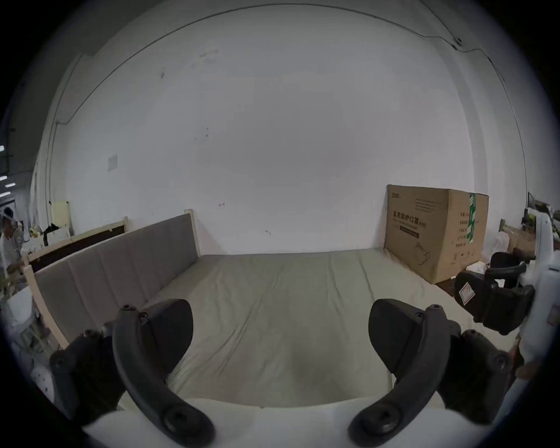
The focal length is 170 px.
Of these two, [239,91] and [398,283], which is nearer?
[398,283]

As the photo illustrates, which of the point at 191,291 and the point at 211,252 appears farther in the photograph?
the point at 211,252

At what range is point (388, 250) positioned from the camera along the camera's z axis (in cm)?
109.0

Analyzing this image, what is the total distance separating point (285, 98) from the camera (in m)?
0.965

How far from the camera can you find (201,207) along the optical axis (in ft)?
3.879

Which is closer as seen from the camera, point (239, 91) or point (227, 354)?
point (227, 354)

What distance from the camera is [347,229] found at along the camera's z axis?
116.3 cm

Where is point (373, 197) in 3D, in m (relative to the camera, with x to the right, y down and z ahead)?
(0.690, -0.204, 1.098)

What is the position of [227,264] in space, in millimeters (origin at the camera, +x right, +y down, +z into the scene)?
(-356, 268, 1061)

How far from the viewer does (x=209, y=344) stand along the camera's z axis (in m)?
0.427

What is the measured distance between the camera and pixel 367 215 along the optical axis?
1.131m

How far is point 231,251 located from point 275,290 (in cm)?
62.4

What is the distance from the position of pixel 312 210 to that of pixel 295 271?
45.4 centimetres

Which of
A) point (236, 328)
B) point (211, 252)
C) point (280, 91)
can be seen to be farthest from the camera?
point (211, 252)

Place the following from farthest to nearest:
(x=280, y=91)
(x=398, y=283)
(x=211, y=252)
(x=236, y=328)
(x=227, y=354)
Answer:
(x=211, y=252)
(x=280, y=91)
(x=398, y=283)
(x=236, y=328)
(x=227, y=354)

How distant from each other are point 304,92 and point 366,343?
4.742 feet

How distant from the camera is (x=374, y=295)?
0.626m

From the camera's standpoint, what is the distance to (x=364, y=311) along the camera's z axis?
0.548 meters

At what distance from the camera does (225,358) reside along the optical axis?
1.236 ft

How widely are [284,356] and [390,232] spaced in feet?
3.670

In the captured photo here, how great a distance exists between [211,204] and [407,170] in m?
1.569

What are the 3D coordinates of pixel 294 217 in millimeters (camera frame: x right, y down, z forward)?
(99, -52, 1163)

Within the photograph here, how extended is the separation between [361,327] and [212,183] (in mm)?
1230
